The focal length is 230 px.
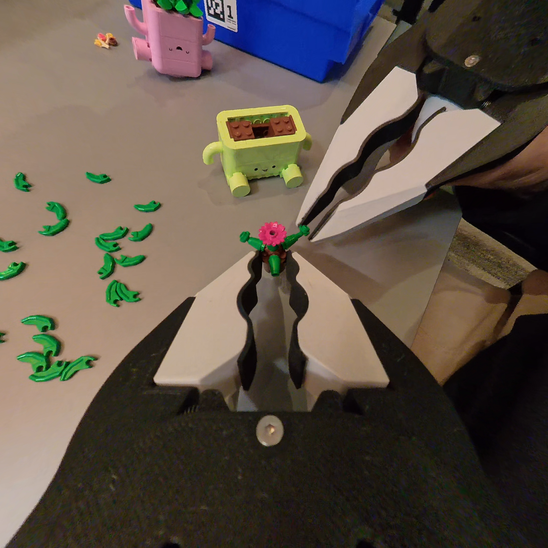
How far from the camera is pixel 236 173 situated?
0.613 feet

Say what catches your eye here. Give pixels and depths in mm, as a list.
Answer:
- blue bin [296,35]: 241 mm
- lime green pot [261,154]: 176 mm
- pink pot model [175,38]: 213 mm

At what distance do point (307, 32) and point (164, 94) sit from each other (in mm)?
159

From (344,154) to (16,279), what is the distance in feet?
0.741

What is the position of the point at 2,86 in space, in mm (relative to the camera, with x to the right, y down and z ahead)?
(-256, -177, 216)

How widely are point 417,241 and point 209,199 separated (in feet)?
0.603

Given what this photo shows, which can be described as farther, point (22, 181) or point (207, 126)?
point (207, 126)

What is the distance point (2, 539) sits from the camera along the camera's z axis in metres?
0.109

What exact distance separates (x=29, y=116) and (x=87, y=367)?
9.27 inches

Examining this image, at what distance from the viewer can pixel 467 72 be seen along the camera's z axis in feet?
0.372

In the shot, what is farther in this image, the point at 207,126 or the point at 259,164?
the point at 207,126

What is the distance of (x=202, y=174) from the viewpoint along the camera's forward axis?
20.4 centimetres

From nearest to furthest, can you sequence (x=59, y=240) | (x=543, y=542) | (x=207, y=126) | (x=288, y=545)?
(x=288, y=545) < (x=543, y=542) < (x=59, y=240) < (x=207, y=126)

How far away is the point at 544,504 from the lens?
0.098m

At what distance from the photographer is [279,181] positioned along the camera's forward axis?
21.0cm

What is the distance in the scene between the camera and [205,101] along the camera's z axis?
24.0cm

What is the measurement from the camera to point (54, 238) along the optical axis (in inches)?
6.58

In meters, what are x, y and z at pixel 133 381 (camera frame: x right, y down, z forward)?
(-0.039, 0.030, 0.063)
